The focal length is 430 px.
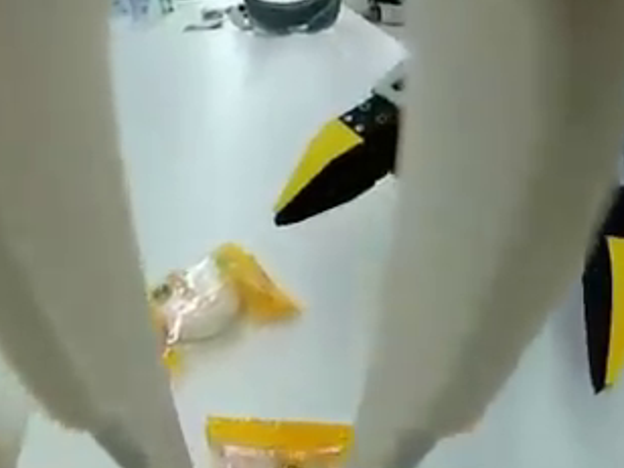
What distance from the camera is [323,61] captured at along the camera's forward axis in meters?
0.525

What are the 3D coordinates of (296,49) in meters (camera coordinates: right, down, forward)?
(-0.016, -0.271, 0.586)

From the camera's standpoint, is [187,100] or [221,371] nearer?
[221,371]

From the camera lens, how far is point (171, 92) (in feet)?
1.441

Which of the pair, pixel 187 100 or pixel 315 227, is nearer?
pixel 315 227

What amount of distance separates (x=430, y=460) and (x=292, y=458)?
0.170 feet

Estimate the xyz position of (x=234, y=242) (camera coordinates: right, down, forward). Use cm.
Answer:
(-4.1, 0.4, 22.5)

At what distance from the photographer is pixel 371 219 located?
24.3 cm

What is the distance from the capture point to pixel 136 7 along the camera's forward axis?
2.979 ft

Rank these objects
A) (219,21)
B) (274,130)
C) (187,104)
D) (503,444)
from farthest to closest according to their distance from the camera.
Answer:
(219,21)
(187,104)
(274,130)
(503,444)

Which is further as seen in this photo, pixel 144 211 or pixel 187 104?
pixel 187 104

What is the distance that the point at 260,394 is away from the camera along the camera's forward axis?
152 millimetres

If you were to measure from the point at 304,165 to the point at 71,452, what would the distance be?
14.6 cm

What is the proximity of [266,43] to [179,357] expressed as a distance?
0.586 meters

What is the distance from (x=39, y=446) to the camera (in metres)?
0.124

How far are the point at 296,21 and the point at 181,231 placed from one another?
0.597m

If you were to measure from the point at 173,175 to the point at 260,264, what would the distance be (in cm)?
11.7

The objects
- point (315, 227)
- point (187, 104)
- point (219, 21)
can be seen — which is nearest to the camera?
point (315, 227)

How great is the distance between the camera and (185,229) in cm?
23.3

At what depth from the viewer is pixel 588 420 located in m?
0.141

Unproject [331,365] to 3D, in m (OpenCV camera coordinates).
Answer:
(0.008, 0.052, 0.164)

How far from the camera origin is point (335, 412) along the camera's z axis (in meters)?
0.147

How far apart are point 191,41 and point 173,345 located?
667 millimetres
